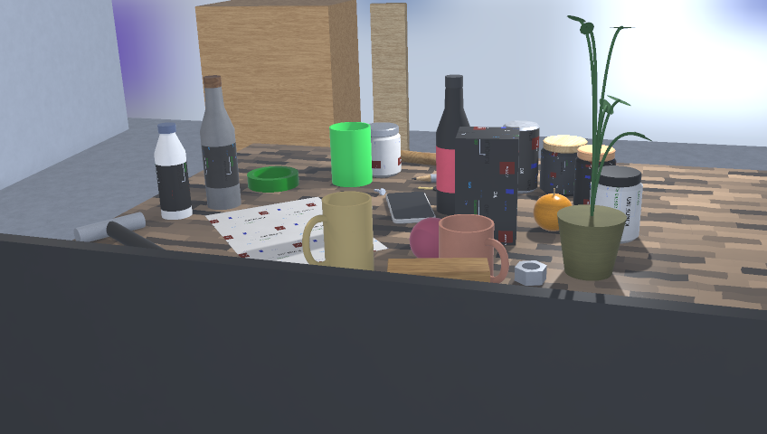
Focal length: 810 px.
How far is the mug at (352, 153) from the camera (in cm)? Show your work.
Actual span ≈ 7.5 cm
Edge pixels: (331, 155), (371, 153)
Apparent span = √((371 - 331)² + (155 - 153)²) = 40 px
Distance from the camera = focal length × actual span / apparent span = 810 × 7.5 / 40 = 151.9 cm
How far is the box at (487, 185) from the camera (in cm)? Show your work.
Actual span ≈ 9.2 cm
Edge pixels: (455, 184), (517, 186)
Apparent span = √((517 - 455)² + (186 - 184)²) = 62 px
Distance from the camera = focal length × actual span / apparent span = 810 × 9.2 / 62 = 120.2 cm
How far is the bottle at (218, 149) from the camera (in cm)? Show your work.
Actual span ≈ 23.5 cm
Edge pixels: (211, 75), (224, 209)
Apparent span = √((224 - 211)² + (209 - 75)²) = 135 px
Distance from the camera = focal length × actual span / apparent span = 810 × 23.5 / 135 = 141.0 cm
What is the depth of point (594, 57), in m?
1.012
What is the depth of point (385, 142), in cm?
156.4
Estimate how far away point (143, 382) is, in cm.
88.8
